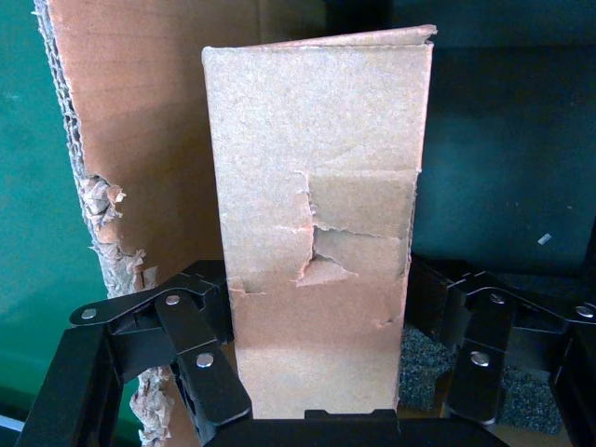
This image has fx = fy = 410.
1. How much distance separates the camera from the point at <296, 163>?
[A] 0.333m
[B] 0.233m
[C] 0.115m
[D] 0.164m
C
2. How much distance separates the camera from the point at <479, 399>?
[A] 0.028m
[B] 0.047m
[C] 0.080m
C
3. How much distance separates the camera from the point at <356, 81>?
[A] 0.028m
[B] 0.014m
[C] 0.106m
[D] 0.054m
C
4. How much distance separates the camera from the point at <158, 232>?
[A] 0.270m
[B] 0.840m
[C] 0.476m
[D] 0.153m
D
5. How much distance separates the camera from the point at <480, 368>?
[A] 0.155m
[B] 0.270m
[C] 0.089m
C
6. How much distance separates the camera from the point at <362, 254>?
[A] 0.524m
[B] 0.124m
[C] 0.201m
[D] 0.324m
B
